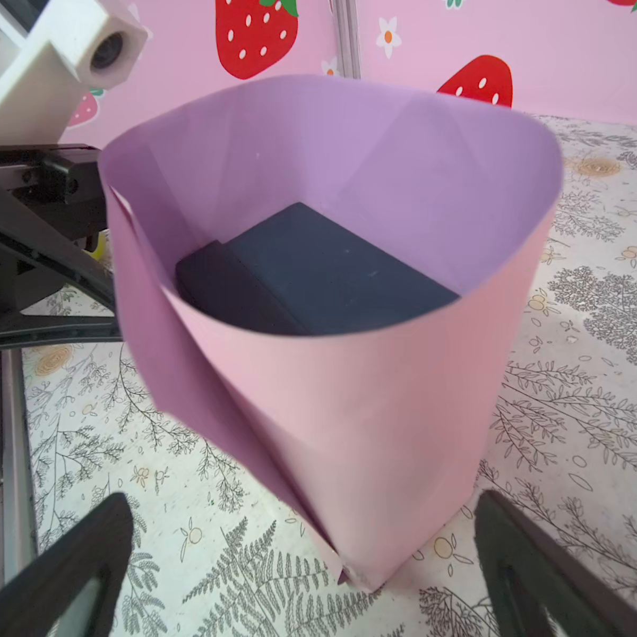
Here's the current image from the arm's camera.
**Question:** Report the horizontal and vertical correction that brings the gripper in line with the box at (x=312, y=276).
a) right: 0.6 cm, then up: 3.0 cm
b) right: 0.6 cm, then down: 3.0 cm
**Answer:** a

**Question:** What advance is still needed to bring the fingertips level with the box at (x=312, y=276)?
a) 8.3 cm
b) 3.5 cm
c) 12.7 cm
d) 5.4 cm
**Answer:** a

